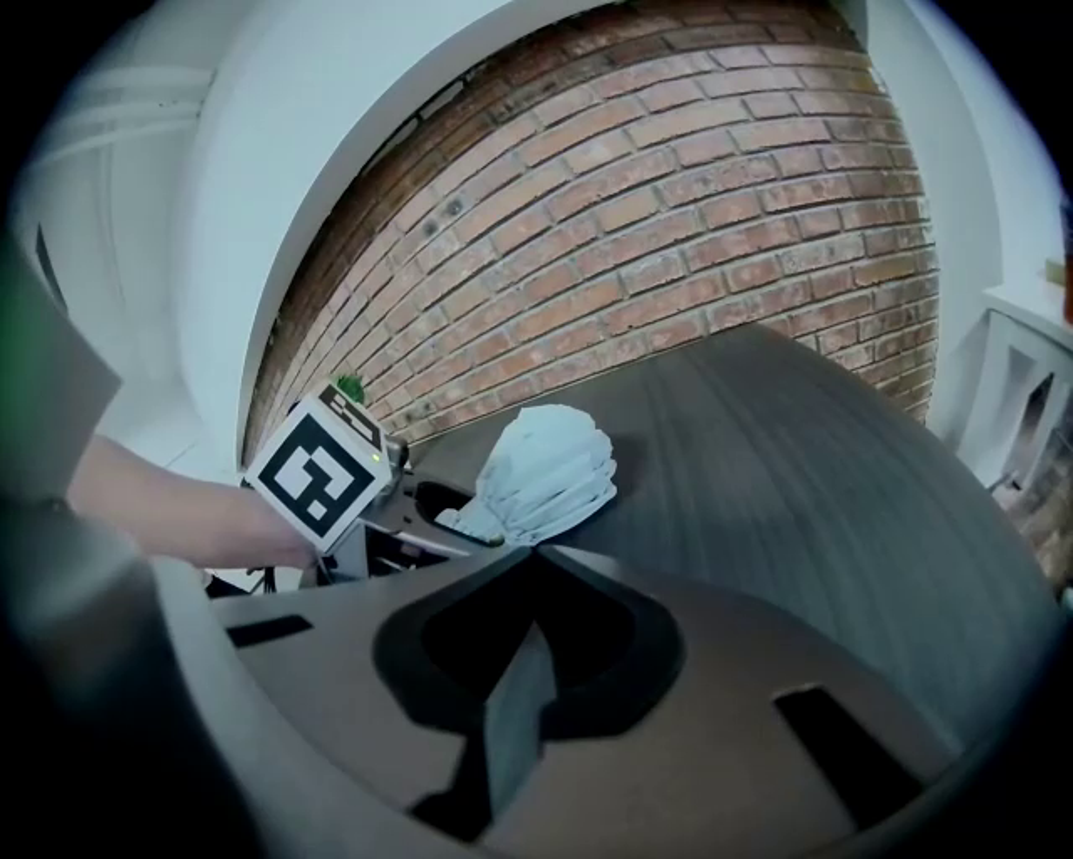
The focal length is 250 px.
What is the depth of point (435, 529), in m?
0.161
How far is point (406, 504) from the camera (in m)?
0.170
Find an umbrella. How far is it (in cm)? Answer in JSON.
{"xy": [545, 473], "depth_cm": 20.1}
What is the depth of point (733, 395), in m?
0.261
